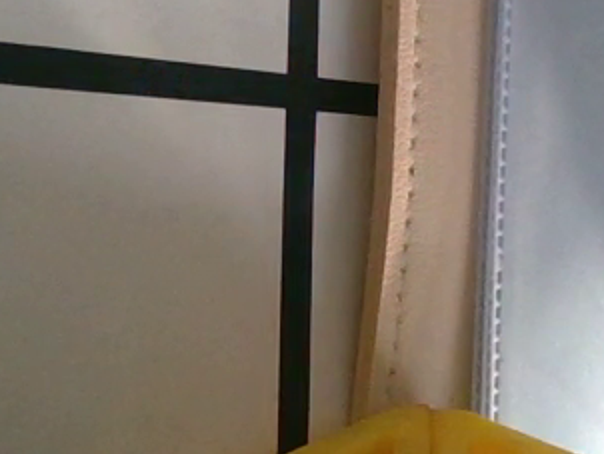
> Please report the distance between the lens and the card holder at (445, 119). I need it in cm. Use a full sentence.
The card holder at (445, 119) is at a depth of 9.5 centimeters.
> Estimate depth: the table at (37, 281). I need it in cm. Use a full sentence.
The z-distance from the camera to the table at (37, 281) is 8.0 centimeters.
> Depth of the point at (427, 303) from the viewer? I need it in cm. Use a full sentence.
Seen from the camera, the point at (427, 303) lies at a depth of 9.6 centimeters.
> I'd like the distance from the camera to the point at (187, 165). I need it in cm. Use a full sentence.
From the viewpoint of this photo, the point at (187, 165) is 8.6 centimeters away.
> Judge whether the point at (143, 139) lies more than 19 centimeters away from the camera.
No.
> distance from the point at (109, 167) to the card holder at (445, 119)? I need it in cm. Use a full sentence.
Measured in 3D, the distance from the point at (109, 167) to the card holder at (445, 119) is 4.0 centimeters.
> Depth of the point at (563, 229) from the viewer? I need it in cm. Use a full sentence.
The camera sees the point at (563, 229) at a depth of 10.3 centimeters.
